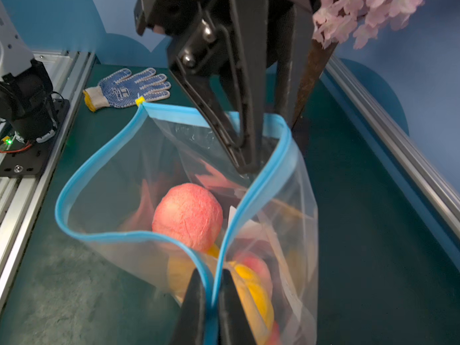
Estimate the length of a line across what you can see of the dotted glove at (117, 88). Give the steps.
Real size ≈ 23.2 cm
Opposite edges: (85, 96), (166, 78)
Size in pixels = √((166 - 85)² + (96 - 78)²) = 83 px
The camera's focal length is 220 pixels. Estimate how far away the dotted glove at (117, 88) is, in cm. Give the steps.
Depth = focal length × real size / size in pixels = 220 × 23.2 / 83 = 61.5 cm
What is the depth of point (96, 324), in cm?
29.4
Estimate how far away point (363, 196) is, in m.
0.489
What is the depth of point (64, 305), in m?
0.303
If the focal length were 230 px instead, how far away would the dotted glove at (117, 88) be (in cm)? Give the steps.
Depth = focal length × real size / size in pixels = 230 × 23.2 / 83 = 64.3 cm
